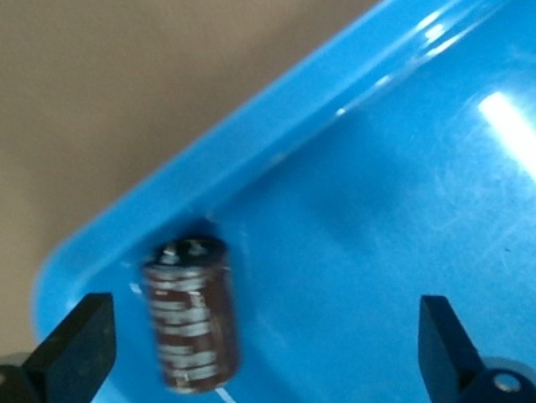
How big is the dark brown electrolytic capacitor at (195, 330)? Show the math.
Physical span ≈ 4.8 cm
Opposite edges: (181, 240), (205, 391)
Span in the image = √((205 - 181)² + (391 - 240)²) = 153 px
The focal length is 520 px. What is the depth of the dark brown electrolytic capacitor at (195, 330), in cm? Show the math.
Depth = focal length × physical span / span in the image = 520 × 4.8 / 153 = 16.3 cm
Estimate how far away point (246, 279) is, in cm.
19.0
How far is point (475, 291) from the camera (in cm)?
18.5
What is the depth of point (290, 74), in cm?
14.3
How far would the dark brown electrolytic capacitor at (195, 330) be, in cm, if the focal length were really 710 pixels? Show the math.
Depth = focal length × physical span / span in the image = 710 × 4.8 / 153 = 22.3 cm
